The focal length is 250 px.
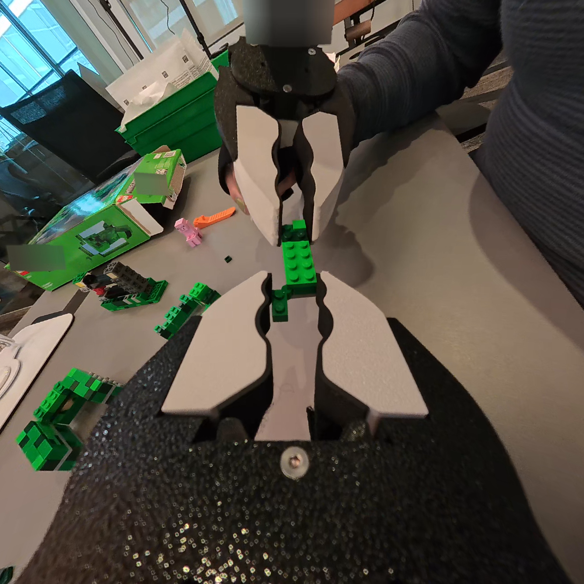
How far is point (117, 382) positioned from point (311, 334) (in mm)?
215

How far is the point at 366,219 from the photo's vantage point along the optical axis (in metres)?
0.248

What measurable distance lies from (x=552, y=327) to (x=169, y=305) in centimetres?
33.9

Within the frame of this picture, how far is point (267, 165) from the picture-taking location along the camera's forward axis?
0.486 feet

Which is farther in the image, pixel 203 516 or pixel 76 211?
pixel 76 211

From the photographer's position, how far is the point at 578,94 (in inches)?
4.62

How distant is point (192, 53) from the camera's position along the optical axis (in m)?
0.542

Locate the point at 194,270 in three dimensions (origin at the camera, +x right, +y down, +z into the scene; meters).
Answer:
(-0.129, -0.028, 0.325)

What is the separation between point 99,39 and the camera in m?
2.985

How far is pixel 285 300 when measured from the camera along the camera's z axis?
0.125m

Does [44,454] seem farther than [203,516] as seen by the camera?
Yes

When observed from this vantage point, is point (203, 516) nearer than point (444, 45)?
Yes

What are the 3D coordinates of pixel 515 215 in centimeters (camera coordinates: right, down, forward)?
(16.3, -5.6, 17.8)

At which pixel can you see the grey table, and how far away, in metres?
(411, 252), 0.203 metres

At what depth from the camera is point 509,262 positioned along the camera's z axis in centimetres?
16.7

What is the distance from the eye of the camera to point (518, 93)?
0.535 ft

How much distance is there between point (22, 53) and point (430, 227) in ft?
19.331

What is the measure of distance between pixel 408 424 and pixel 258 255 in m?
0.250
